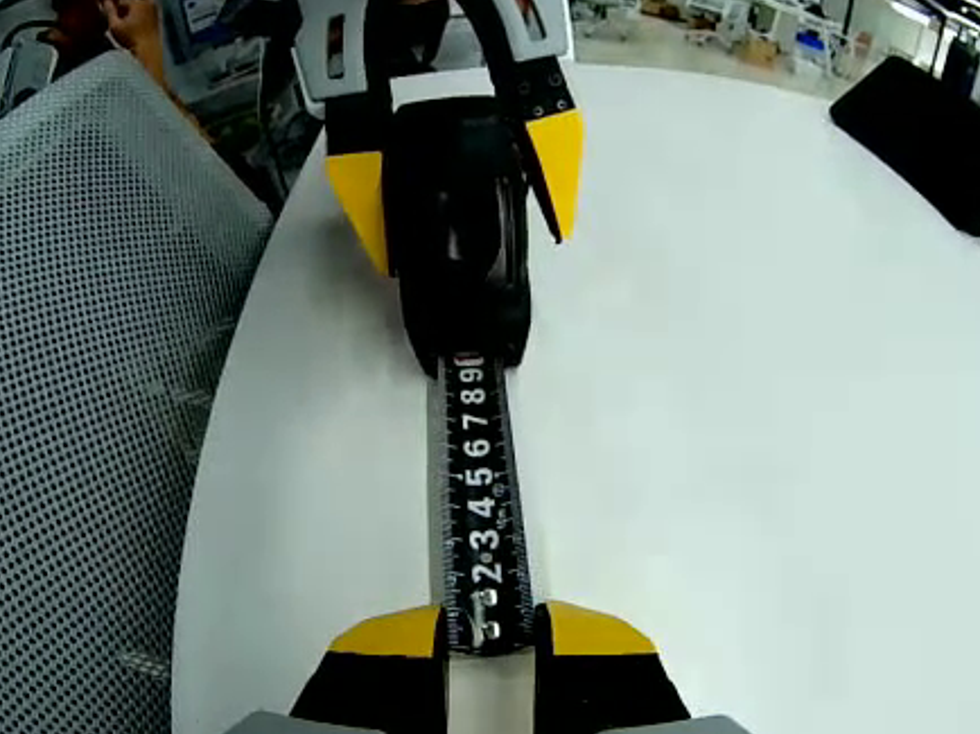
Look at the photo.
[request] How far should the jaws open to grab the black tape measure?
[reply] ~22 mm.
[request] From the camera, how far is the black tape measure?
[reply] ~125 mm.
